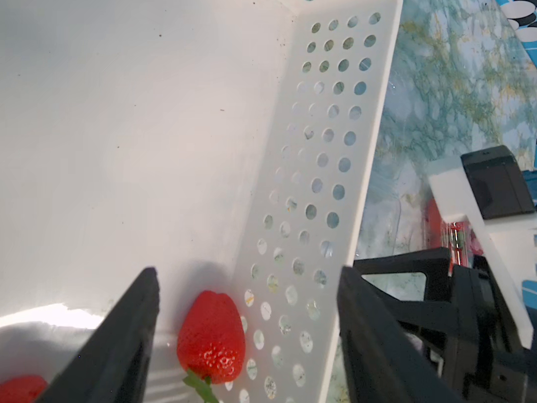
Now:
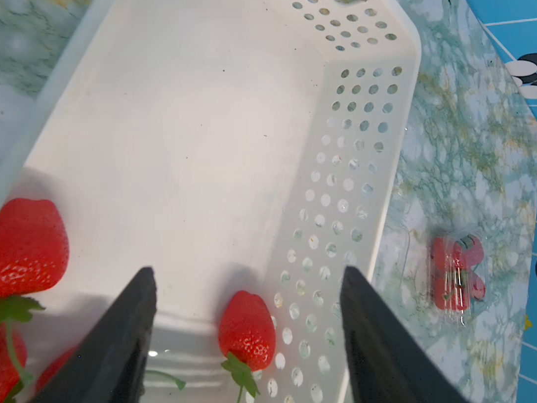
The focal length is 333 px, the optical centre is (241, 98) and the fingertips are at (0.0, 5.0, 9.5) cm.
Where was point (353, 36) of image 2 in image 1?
out of view
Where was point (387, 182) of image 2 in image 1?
[366, 153]
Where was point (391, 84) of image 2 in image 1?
[368, 35]
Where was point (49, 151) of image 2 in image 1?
out of view
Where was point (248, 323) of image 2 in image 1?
[209, 332]
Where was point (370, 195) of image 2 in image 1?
[347, 170]
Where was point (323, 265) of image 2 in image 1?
[295, 255]
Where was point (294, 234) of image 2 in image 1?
[264, 220]
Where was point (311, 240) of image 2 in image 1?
[282, 227]
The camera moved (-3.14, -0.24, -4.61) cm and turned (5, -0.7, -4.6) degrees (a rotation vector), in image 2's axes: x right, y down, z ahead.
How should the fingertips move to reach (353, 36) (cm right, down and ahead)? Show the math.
Same point in image 1: out of view, so can't triangulate
Depth by eye ≈ 27.2 cm
Right of the camera ≈ 9.2 cm
Down from the camera ≈ -4.7 cm
Offset = (right, down, depth) - fingertips = (9.2, -4.7, 27.2) - (0.0, 5.0, 9.5) = (9.2, -9.7, 17.7) cm
Between the fingers? no
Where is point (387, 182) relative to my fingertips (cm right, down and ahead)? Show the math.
Same point in image 1: (366, 153)
Lens distortion: small
Without the rotation = (366, 153) rotated by (-5, 0.7, 4.6) degrees = (367, 194)
Disparity in x = 367 - 387 = -20 px
Pixels from centre = 367 - 241 = 126 px
Depth = (focal length * move right - pixels from centre * move ahead) / disparity = (333 * (-3.14) - 126 * (-4.61)) / (-20) = (-1045.62 - (-580.86)) / (-20) = -464.76 / (-20) = 23.2 cm
Right of the camera ≈ 10.1 cm
Down from the camera ≈ 5.6 cm
Offset = (right, down, depth) - fingertips = (10.1, 5.6, 23.2) - (0.0, 5.0, 9.5) = (10.1, 0.6, 13.7) cm
Between the fingers? no
